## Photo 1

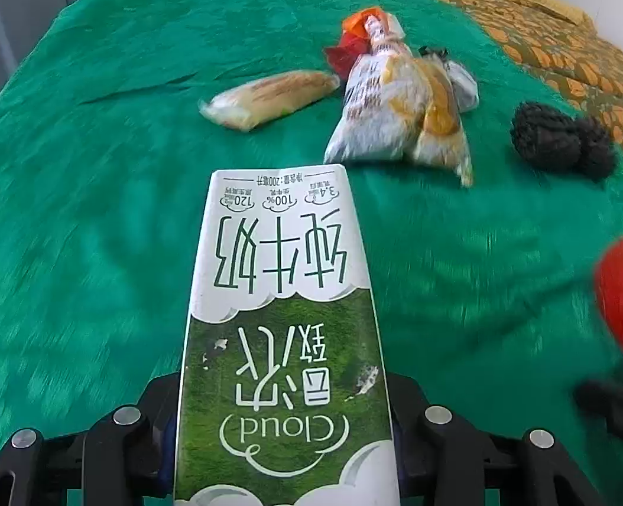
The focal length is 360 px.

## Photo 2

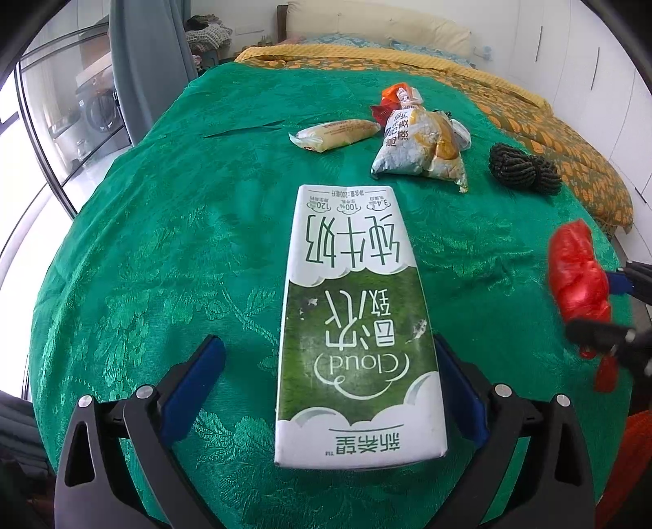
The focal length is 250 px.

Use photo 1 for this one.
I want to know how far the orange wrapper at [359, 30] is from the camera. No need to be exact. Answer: ~0.26 m
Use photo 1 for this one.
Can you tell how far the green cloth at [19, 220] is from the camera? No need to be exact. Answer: ~0.15 m
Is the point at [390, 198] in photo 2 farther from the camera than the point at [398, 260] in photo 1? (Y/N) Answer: N
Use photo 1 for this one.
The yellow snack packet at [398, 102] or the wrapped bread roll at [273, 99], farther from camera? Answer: The wrapped bread roll
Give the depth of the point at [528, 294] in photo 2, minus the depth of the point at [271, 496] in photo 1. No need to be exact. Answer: 0.06 m
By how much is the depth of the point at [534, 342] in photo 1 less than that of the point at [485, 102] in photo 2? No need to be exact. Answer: 0.32 m
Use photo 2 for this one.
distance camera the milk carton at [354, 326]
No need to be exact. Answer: ~0.07 m
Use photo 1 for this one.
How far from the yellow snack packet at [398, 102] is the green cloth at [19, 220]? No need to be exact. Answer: ~0.21 m
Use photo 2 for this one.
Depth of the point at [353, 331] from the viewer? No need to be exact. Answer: ~0.07 m
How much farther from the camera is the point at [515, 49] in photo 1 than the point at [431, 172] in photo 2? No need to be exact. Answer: 0.27 m
